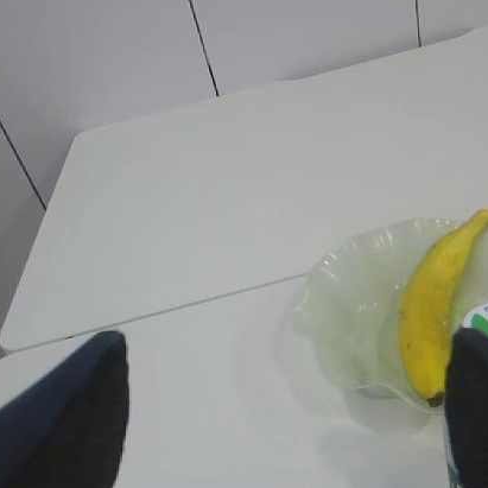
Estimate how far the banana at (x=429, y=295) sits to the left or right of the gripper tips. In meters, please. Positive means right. 0.123
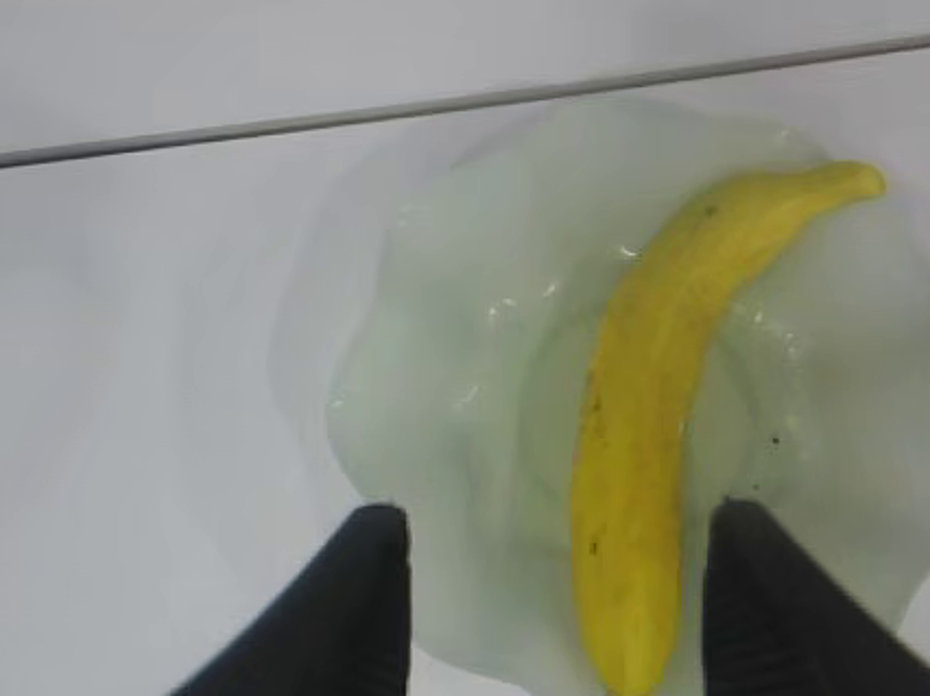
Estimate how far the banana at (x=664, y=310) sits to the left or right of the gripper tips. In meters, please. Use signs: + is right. 0.041
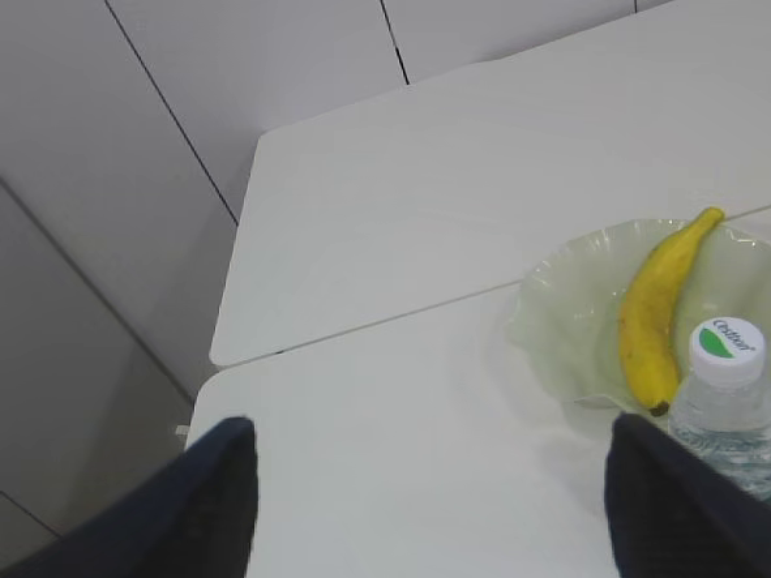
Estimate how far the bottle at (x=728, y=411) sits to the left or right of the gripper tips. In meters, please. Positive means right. 0.147
